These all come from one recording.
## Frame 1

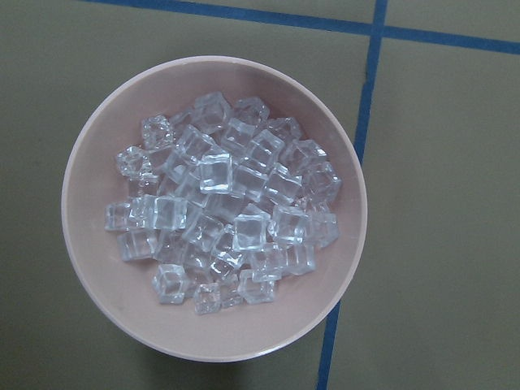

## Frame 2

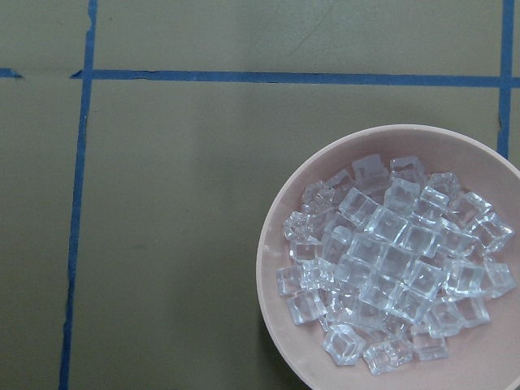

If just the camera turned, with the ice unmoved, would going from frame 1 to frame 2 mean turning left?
yes
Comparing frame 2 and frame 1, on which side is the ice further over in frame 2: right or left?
right
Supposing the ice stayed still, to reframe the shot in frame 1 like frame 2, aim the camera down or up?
up
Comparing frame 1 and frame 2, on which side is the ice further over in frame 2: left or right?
right
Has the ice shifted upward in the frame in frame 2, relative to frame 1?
no
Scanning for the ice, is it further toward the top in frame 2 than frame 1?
no
